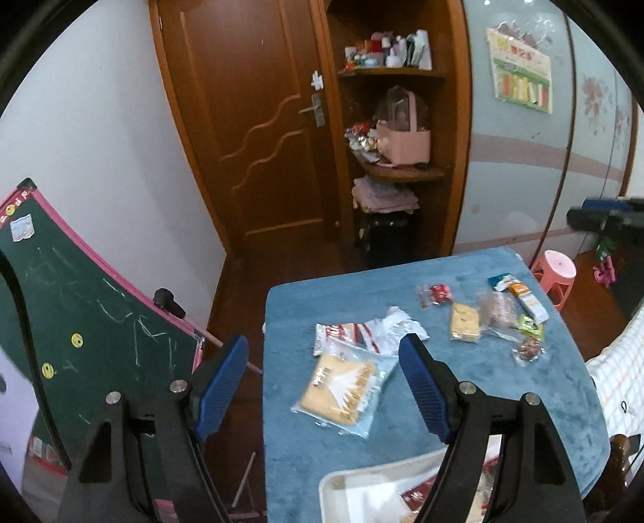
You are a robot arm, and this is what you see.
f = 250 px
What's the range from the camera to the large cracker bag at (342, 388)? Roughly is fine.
0.34 m
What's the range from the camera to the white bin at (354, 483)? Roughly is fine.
0.26 m
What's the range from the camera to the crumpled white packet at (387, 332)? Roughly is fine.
0.39 m
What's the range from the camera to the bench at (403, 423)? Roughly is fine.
0.32 m
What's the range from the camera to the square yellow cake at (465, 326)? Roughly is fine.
0.39 m
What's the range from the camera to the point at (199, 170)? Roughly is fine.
1.26 m
